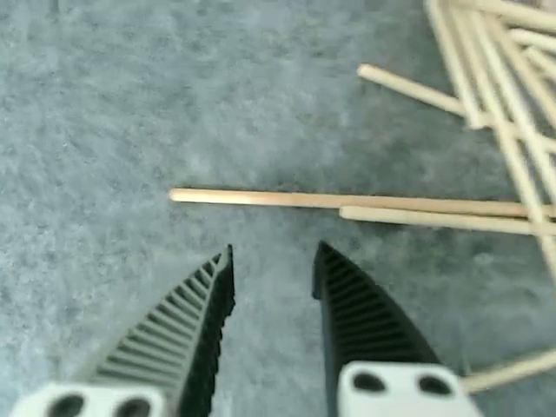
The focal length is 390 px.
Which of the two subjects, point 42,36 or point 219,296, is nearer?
point 219,296

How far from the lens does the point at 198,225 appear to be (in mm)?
175

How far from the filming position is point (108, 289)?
0.585 feet

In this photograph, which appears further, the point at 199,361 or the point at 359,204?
the point at 359,204

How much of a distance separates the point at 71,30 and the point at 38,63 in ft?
0.070

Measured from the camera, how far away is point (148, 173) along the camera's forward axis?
175 mm

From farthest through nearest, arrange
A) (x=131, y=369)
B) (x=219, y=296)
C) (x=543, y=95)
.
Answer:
(x=543, y=95) → (x=219, y=296) → (x=131, y=369)

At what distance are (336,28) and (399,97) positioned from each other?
40mm

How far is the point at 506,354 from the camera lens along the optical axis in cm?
17.0

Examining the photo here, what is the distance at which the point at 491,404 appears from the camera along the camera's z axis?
17.2 centimetres

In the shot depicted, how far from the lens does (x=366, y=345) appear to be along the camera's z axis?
88 mm

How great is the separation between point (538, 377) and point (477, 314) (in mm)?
39

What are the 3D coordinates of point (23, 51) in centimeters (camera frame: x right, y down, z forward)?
(-11.6, -7.2, 17.8)

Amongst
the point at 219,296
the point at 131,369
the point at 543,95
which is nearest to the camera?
the point at 131,369

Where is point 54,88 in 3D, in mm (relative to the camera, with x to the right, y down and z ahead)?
(-101, -55, 177)

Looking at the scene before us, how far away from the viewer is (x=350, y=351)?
0.087 m

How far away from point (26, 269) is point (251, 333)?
0.351 ft

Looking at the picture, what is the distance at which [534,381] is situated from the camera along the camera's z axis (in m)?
0.170

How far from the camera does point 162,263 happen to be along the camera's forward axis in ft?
0.578

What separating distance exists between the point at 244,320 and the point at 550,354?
133 mm

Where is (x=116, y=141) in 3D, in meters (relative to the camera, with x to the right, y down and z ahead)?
(-0.072, -0.031, 0.176)

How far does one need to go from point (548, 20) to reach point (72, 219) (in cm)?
22.1
